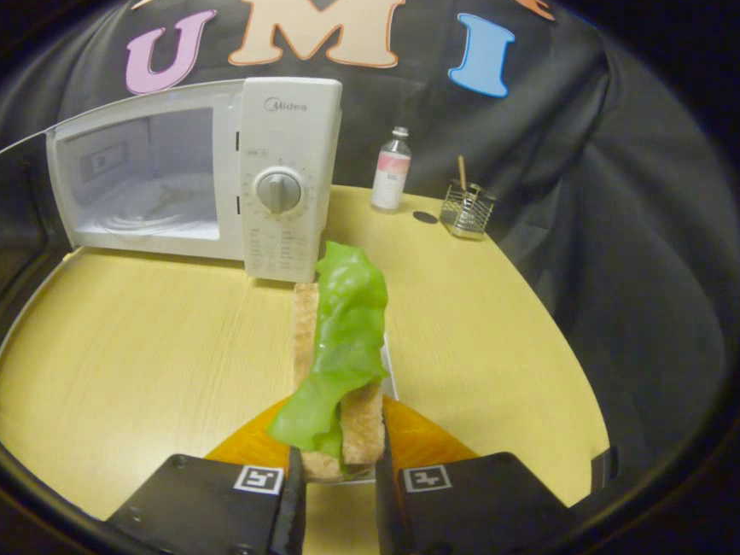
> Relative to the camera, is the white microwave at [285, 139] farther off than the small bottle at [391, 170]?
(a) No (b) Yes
a
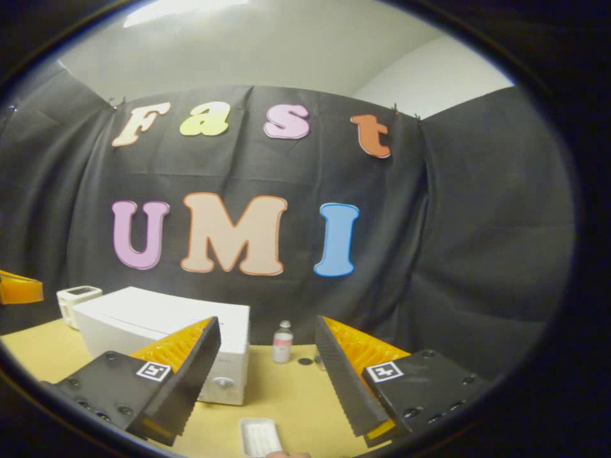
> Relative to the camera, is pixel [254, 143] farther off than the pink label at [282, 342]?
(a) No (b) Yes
b
